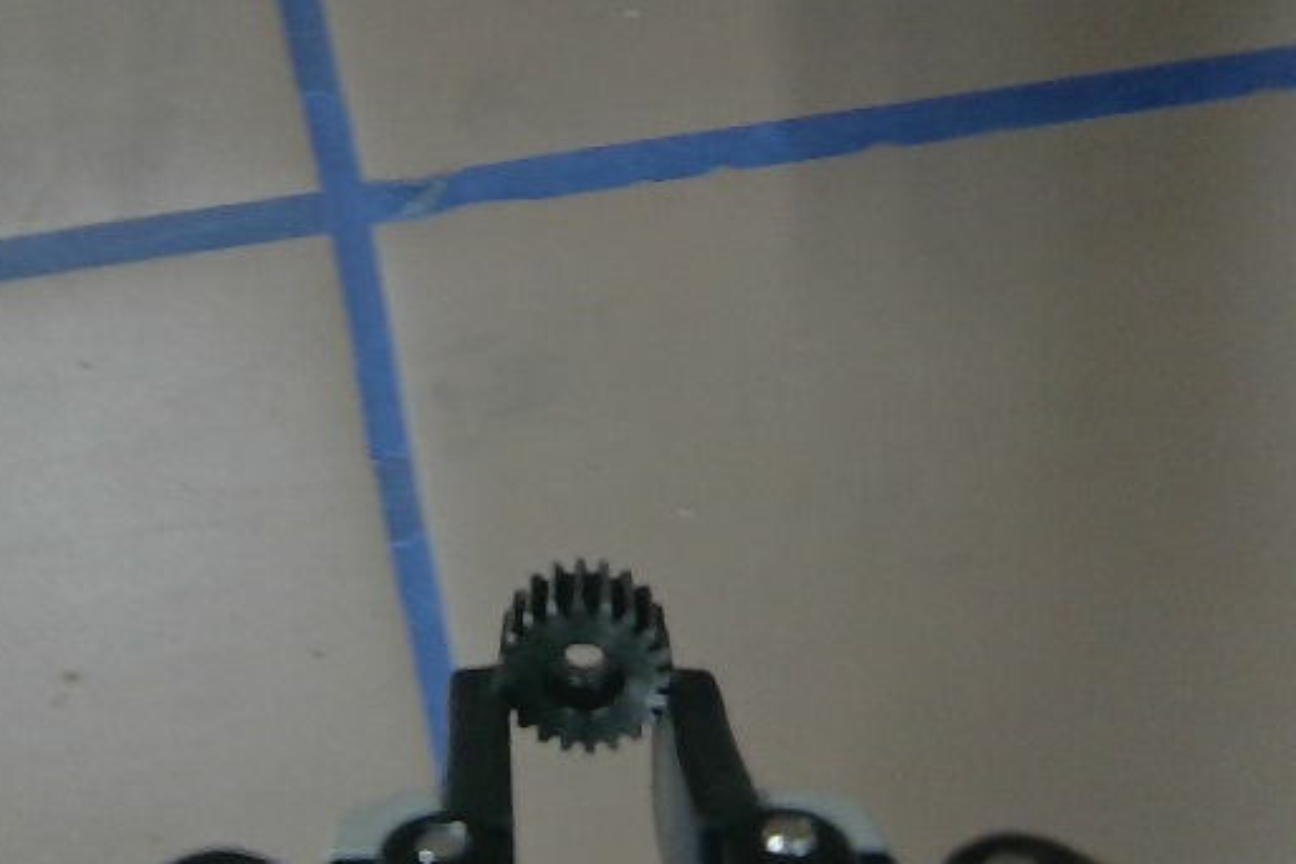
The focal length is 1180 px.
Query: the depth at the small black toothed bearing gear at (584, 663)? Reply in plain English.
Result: Somewhere near 14.6 centimeters.
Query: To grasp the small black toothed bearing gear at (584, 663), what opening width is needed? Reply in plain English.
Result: It measures about 2.1 centimeters.
